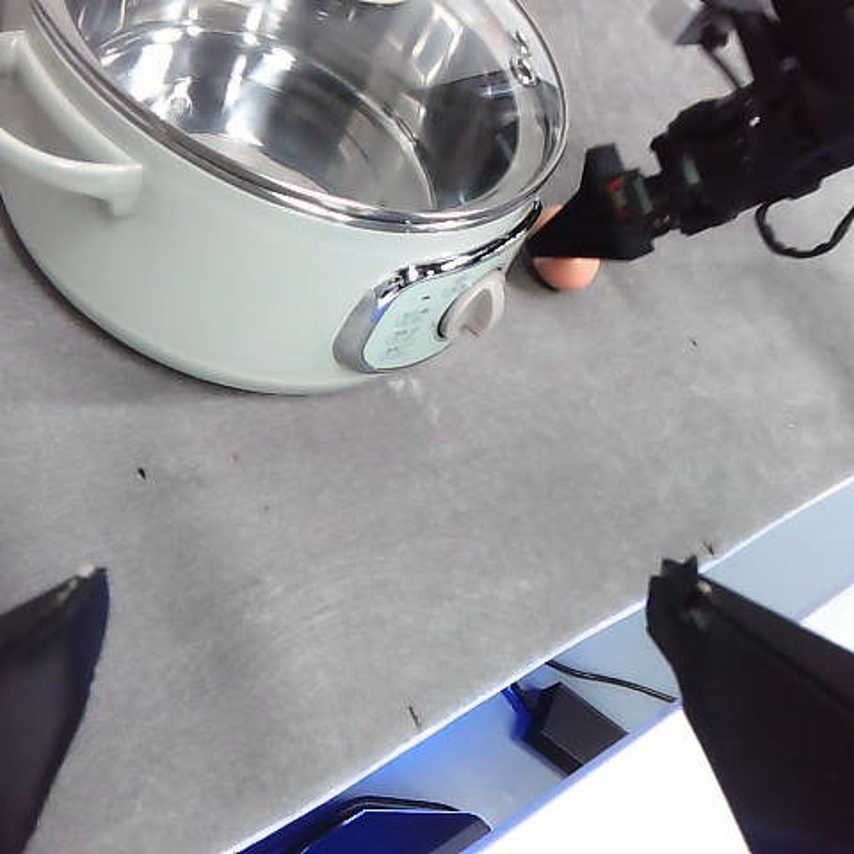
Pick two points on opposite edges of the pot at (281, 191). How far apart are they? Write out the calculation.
True span ≈ 22.9 cm
Edges: (2, 196), (536, 196)
Apparent span = 536 - 2 = 534 px
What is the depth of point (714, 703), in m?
0.114
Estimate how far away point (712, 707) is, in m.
0.114
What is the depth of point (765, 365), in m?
0.587
